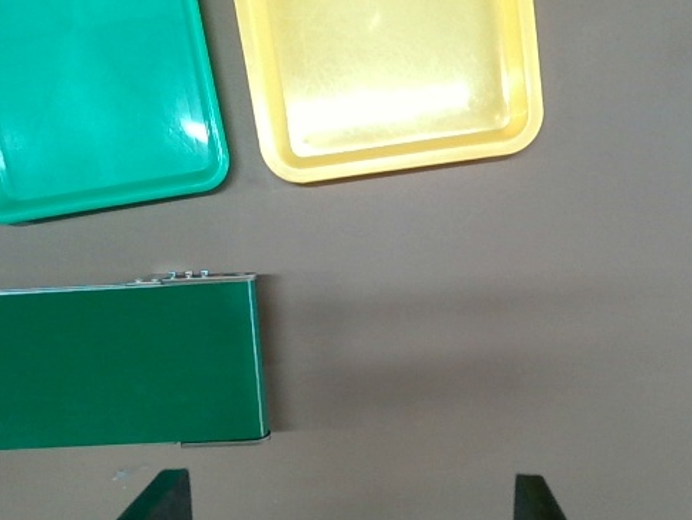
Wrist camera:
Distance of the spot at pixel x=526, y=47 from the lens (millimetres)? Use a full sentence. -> The distance between the lens and the spot at pixel x=526, y=47 is 493 millimetres.
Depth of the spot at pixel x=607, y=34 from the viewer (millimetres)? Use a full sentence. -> Along the camera's viewing axis, the spot at pixel x=607, y=34 is 506 millimetres out.
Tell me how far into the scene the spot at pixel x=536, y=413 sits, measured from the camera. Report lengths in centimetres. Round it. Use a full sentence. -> The spot at pixel x=536, y=413 is at a depth of 56 centimetres.
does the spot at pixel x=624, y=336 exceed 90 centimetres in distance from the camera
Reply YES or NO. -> NO
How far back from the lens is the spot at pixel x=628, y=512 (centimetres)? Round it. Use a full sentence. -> The spot at pixel x=628, y=512 sits 56 centimetres from the camera.
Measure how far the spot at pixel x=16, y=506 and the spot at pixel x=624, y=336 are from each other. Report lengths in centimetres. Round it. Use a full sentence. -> A straight line from the spot at pixel x=16, y=506 to the spot at pixel x=624, y=336 would be 68 centimetres long.
